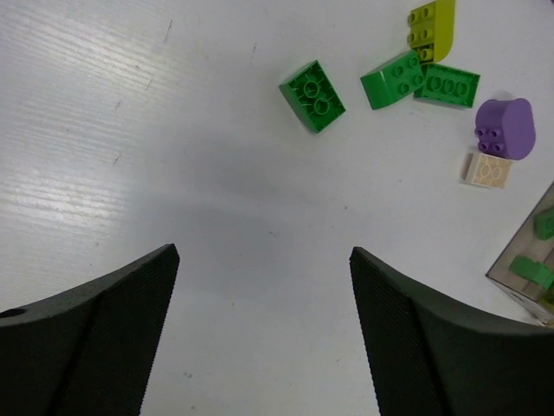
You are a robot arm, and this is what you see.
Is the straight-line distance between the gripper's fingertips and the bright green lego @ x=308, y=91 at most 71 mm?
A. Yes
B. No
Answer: B
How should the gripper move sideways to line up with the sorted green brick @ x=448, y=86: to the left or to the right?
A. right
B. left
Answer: A
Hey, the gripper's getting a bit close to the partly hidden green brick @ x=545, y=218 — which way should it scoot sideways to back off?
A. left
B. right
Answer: A
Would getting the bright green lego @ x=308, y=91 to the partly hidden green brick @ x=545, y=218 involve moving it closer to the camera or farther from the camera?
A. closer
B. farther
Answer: B
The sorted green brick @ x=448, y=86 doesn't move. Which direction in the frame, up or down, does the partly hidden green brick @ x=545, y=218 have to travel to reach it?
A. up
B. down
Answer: A
